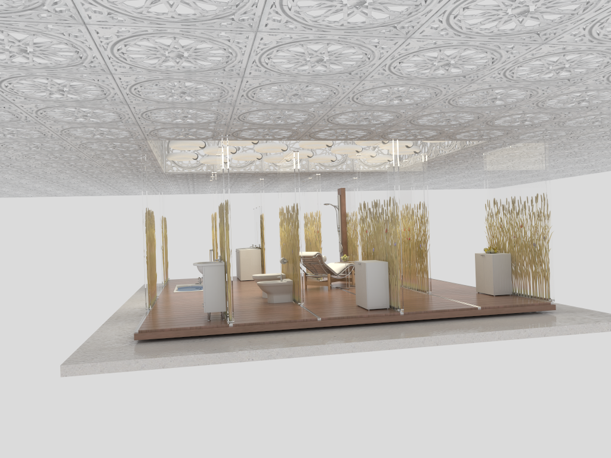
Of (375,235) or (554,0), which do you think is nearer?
(554,0)

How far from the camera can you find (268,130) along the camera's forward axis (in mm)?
8070

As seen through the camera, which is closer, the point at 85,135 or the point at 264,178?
the point at 85,135

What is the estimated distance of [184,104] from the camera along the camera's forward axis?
623cm

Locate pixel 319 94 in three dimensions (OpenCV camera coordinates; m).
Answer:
(0.16, -1.52, 6.00)

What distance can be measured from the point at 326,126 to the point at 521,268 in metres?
4.17

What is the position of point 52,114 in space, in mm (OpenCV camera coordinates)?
(-3136, -1422, 6552)

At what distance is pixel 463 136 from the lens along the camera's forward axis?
9.30 metres

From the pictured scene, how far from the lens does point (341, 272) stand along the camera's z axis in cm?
1131

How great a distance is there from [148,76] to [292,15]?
195cm

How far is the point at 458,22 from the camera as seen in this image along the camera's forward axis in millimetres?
4006

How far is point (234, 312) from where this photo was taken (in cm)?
836

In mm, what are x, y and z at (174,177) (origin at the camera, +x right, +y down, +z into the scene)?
(-3524, -1389, 14239)

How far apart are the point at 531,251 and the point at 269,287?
4.42 m

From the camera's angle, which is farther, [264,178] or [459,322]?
[264,178]

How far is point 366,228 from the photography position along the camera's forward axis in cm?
914

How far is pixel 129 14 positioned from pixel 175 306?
6.41m

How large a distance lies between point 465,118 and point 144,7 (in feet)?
17.5

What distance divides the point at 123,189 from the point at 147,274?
9385 millimetres

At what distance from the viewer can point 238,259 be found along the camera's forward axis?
13.9 metres

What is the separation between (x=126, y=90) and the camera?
5556mm

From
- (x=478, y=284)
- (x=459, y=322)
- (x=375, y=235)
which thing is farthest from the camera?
(x=478, y=284)

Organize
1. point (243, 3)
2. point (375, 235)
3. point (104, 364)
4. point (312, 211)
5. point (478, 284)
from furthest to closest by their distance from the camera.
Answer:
point (312, 211) > point (478, 284) > point (375, 235) > point (104, 364) > point (243, 3)
